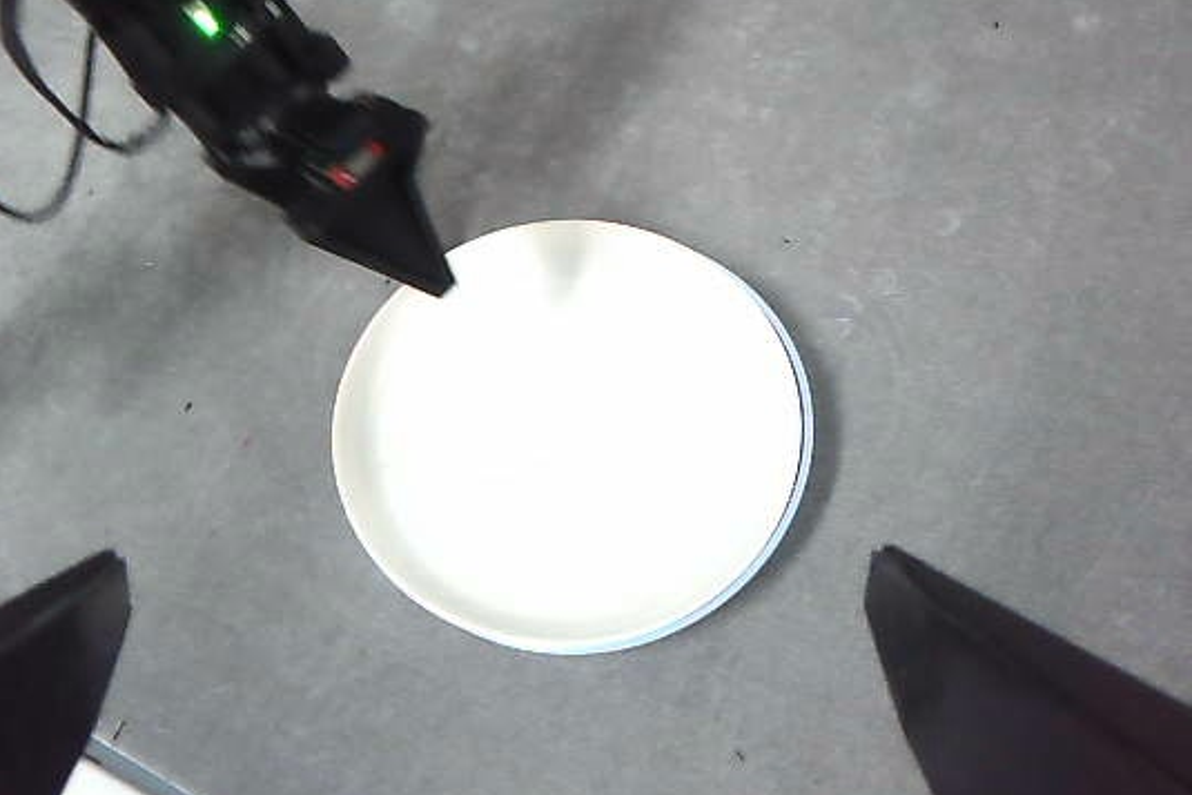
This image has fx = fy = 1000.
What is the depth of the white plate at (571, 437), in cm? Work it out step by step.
True span ~ 21.5 cm
Edge pixels: (358, 339), (782, 532)
Span in pixels = sqrt((782 - 358)**2 + (532 - 339)**2) = 466 px
Distance from the camera = focal length * true span / span in pixels = 1000 * 21.5 / 466 = 46.1 cm
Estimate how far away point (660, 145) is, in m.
0.53
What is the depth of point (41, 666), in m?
0.10
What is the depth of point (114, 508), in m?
0.50
